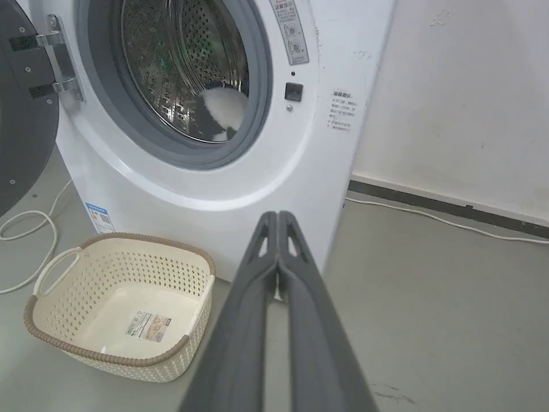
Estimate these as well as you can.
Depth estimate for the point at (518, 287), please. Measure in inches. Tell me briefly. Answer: The point at (518, 287) has a depth from the camera of 28.8 in.
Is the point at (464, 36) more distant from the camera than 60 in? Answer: no
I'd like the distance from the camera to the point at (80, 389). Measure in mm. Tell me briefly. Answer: Seen from the camera, the point at (80, 389) lies at a depth of 505 mm.
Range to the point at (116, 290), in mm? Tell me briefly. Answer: The camera is separated from the point at (116, 290) by 654 mm.
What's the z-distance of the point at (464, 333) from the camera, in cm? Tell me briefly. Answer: Seen from the camera, the point at (464, 333) lies at a depth of 63.0 cm.
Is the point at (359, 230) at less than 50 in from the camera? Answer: yes
